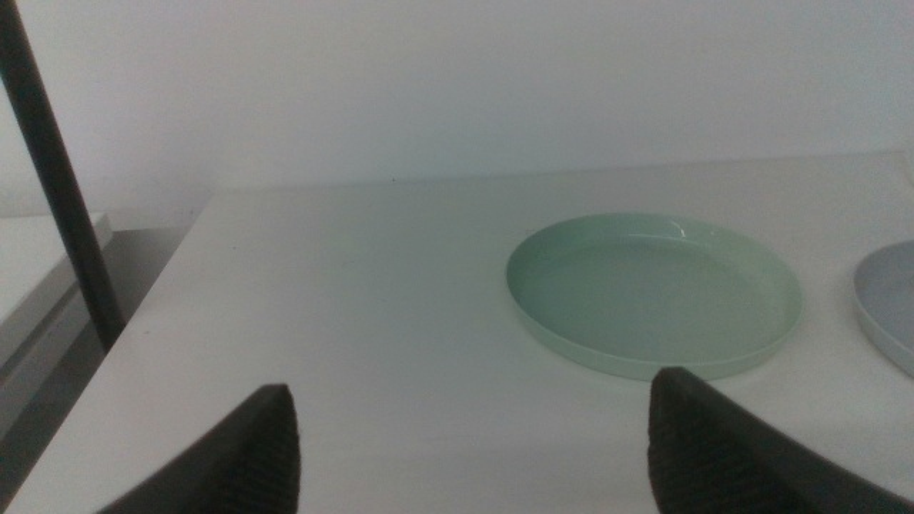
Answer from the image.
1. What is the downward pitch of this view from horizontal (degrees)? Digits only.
29
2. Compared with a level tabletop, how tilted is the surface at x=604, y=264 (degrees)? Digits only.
1
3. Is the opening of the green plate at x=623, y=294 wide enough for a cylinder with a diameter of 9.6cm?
Yes.
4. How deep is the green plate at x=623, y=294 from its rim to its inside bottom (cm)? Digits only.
1.5
